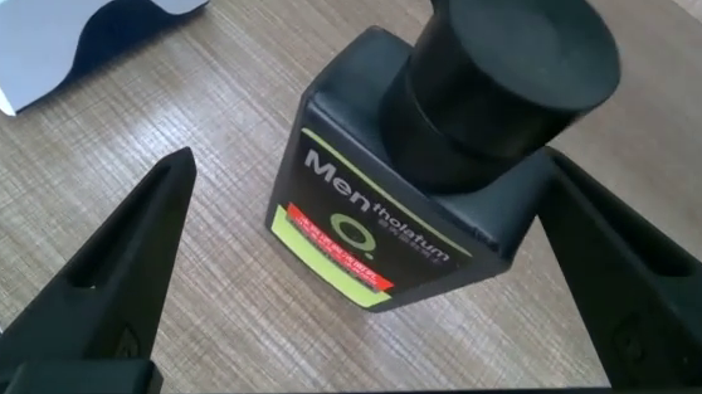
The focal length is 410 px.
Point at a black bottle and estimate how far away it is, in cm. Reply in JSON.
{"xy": [361, 225], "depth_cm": 12.1}
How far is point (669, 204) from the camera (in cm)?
24.9
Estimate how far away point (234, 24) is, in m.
0.222
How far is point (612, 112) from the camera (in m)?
0.267
